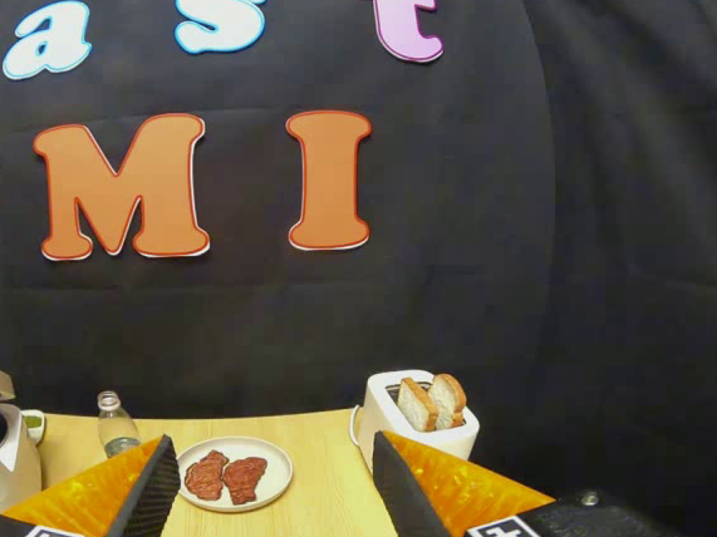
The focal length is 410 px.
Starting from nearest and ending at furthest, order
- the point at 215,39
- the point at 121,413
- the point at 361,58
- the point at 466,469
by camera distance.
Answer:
the point at 466,469, the point at 121,413, the point at 215,39, the point at 361,58

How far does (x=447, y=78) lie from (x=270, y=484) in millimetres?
921

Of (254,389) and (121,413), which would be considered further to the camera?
(254,389)

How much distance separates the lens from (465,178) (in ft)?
2.66

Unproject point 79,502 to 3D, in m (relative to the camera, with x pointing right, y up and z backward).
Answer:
(-0.072, -0.077, -0.073)

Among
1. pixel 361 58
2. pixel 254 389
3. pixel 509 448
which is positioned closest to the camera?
pixel 361 58

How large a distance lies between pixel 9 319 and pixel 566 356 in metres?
1.24

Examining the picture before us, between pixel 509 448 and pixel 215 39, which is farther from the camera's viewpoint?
pixel 509 448

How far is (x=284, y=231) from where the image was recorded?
0.74 meters

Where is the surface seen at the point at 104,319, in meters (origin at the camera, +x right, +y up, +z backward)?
(-0.502, -0.121, -0.682)

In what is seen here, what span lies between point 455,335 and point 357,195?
1.373ft

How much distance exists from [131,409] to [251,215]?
22.15 inches

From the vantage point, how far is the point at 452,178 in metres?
0.80

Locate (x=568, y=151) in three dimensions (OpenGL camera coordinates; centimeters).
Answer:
(49.9, 29.3, -80.0)

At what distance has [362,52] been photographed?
0.70 meters

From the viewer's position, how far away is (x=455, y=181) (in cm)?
80.6

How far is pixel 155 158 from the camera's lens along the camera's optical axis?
0.64 m

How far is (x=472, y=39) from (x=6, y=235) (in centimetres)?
113.3

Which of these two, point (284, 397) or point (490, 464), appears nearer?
point (284, 397)

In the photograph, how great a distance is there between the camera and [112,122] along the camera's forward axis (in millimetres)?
603

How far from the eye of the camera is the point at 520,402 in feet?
3.06

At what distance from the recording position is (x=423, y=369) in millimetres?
891

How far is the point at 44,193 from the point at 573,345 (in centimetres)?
116.4
